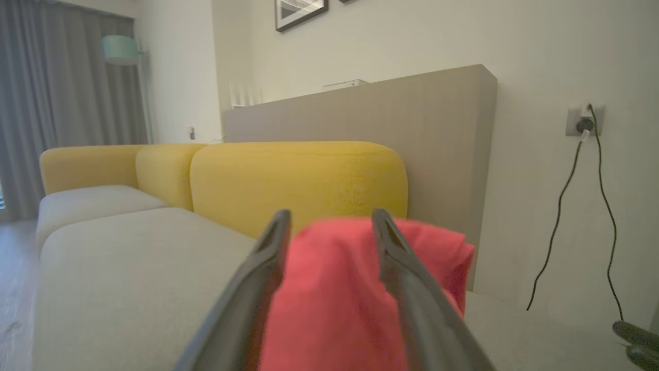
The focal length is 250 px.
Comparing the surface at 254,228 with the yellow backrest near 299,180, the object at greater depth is the surface at 254,228.
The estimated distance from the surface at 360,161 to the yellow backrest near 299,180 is 20.3 centimeters.
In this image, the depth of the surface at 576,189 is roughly 77.3 centimeters.
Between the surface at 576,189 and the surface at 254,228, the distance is 109.9 centimeters.
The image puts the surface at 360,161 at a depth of 66.5 centimeters.
